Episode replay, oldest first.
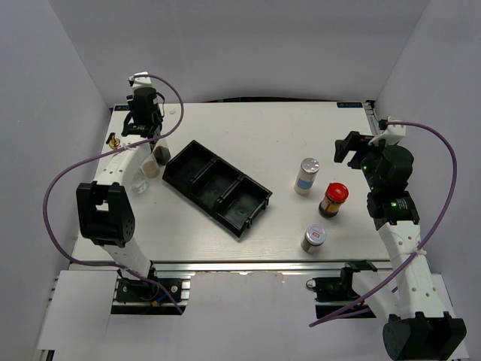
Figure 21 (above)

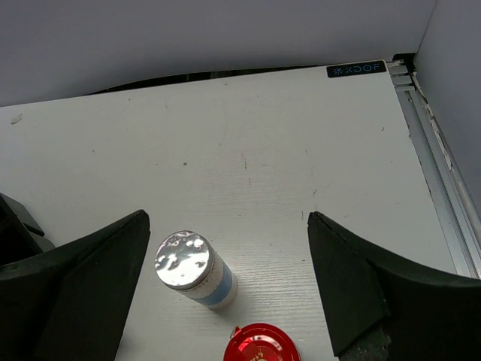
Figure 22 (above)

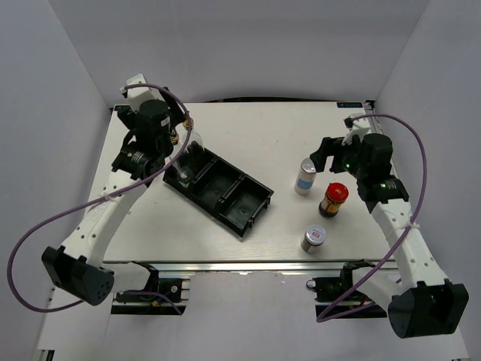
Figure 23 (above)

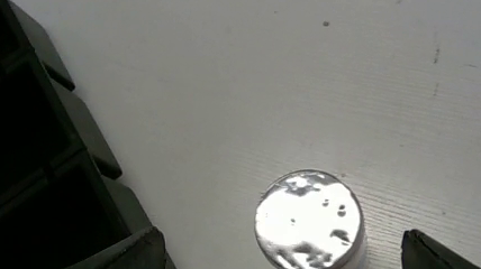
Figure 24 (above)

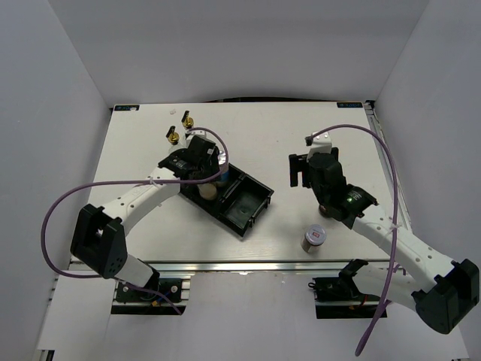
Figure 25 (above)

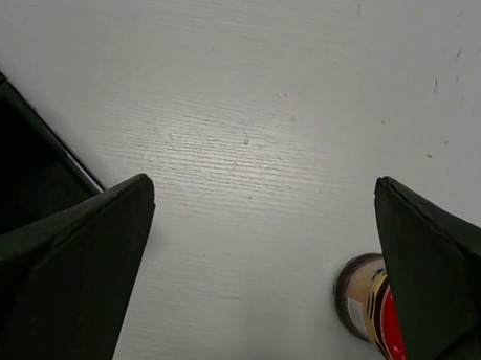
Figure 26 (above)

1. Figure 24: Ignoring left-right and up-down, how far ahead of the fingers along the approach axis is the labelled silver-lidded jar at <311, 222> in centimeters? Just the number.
5.0
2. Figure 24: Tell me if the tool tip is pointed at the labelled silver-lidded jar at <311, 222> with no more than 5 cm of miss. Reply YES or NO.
NO
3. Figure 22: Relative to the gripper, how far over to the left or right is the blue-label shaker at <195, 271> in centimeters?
3.8 to the left
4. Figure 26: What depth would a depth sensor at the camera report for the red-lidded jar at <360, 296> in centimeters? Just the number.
26.0
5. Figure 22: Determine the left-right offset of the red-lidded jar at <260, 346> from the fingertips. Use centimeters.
2.3 to the right
